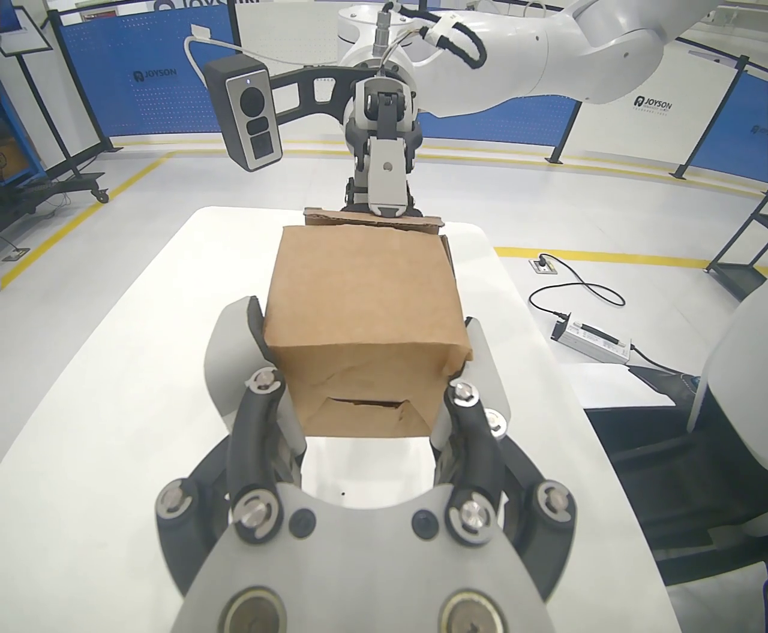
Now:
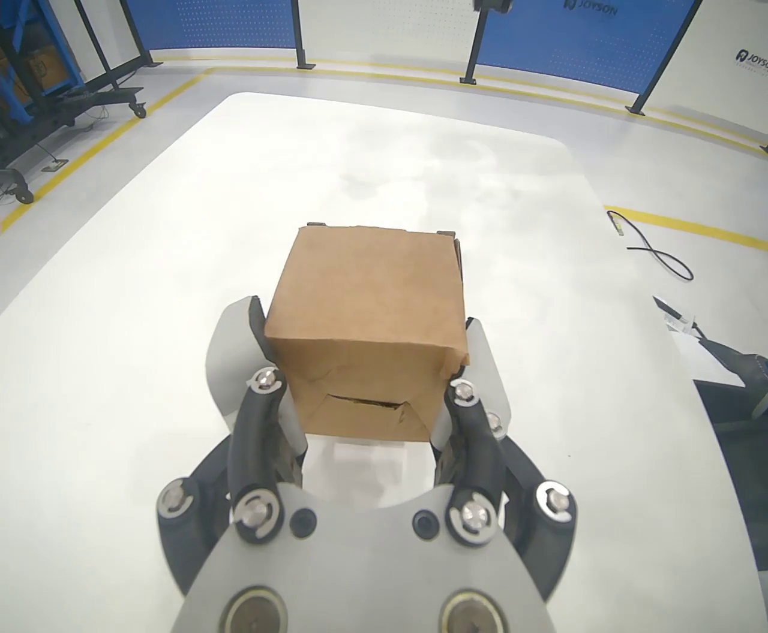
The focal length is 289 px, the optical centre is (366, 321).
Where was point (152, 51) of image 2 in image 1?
[112, 138]
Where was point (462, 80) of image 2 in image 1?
hidden
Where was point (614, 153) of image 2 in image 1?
[540, 201]
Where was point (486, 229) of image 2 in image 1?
hidden
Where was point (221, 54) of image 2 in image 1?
[180, 139]
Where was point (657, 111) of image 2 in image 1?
[573, 158]
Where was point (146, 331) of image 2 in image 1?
[145, 453]
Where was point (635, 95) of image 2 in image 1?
[551, 147]
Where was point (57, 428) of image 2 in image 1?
[81, 550]
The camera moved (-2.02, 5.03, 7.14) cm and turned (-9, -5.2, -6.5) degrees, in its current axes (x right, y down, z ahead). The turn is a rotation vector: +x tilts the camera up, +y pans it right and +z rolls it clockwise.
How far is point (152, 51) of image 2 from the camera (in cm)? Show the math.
Match in image 1: (112, 138)
Lens distortion: too large to triangulate
Depth by eye ≈ 241.1 cm
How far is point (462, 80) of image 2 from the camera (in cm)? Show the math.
Match in image 1: hidden, so can't triangulate
Depth by eye ≈ 229.9 cm
